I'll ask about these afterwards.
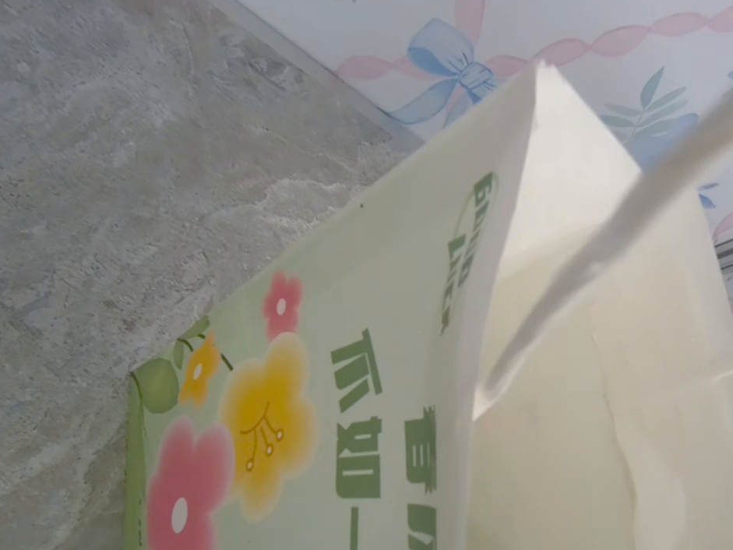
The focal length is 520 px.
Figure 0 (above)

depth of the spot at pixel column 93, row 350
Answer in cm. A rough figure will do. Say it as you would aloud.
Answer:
Thirty centimetres.
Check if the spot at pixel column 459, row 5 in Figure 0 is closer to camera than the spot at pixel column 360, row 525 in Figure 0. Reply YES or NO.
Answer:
NO.
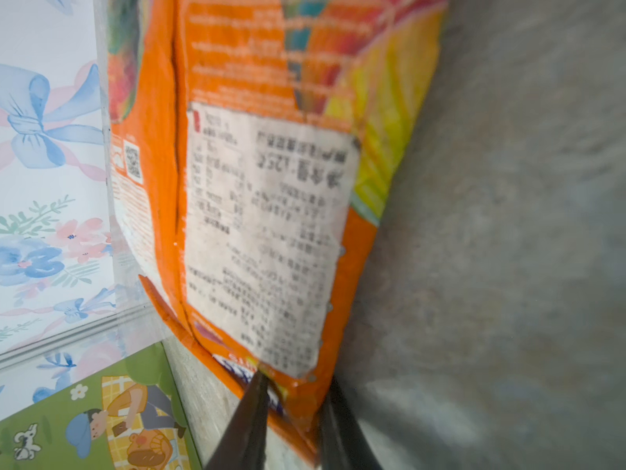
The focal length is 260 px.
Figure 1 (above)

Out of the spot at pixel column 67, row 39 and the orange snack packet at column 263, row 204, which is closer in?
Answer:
The orange snack packet at column 263, row 204.
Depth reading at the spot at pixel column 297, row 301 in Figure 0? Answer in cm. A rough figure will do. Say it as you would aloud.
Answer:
Sixteen centimetres.
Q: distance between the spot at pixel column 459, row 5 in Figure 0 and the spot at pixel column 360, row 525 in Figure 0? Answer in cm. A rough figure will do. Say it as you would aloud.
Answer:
Forty-six centimetres.
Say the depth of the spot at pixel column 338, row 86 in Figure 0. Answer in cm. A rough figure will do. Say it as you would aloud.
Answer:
Fifty-two centimetres.
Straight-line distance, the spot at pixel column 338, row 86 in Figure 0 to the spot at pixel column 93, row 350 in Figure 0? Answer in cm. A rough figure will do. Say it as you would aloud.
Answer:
Thirty-two centimetres.
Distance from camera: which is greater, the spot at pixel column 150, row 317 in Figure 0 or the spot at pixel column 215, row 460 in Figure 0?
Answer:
The spot at pixel column 150, row 317 in Figure 0.
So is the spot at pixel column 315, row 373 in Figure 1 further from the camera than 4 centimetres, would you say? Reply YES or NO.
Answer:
YES.
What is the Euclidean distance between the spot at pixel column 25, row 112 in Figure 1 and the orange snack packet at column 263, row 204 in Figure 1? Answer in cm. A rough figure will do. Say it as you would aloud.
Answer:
Forty-five centimetres.
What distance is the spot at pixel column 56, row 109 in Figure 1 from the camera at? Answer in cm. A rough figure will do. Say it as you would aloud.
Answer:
Thirty-two centimetres.
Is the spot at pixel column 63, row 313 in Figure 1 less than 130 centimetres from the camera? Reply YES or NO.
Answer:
YES.
